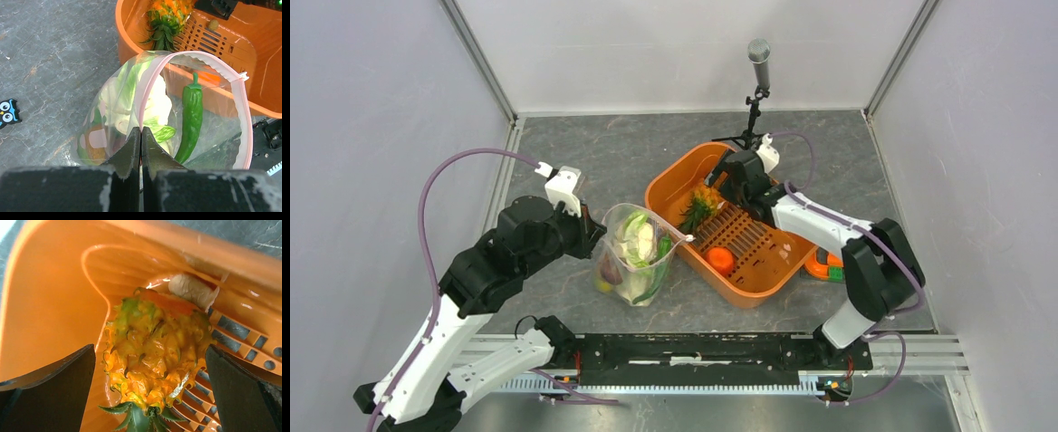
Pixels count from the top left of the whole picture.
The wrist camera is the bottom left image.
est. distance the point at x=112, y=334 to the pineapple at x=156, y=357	4.5 cm.
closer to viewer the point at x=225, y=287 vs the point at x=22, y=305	The point at x=22, y=305.
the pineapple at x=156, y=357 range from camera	15.3 cm.
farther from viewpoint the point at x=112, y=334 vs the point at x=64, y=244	The point at x=112, y=334.
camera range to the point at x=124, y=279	22.0 cm.
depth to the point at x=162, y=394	15.8 cm.
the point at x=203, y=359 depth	17.1 cm.
